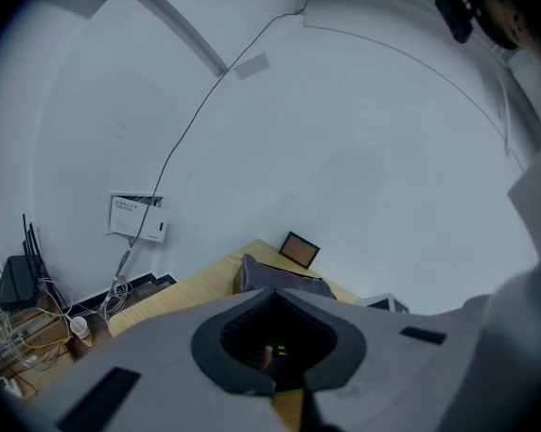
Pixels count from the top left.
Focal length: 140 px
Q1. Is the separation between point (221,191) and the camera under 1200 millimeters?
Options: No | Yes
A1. Yes

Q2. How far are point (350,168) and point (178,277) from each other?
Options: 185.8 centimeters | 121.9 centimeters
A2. 121.9 centimeters

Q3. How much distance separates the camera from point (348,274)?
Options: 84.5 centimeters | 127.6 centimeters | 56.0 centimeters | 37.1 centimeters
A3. 56.0 centimeters

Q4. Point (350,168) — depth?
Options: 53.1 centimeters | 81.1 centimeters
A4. 53.1 centimeters

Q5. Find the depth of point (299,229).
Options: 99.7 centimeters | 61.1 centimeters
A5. 61.1 centimeters

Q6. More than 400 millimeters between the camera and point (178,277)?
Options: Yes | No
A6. Yes

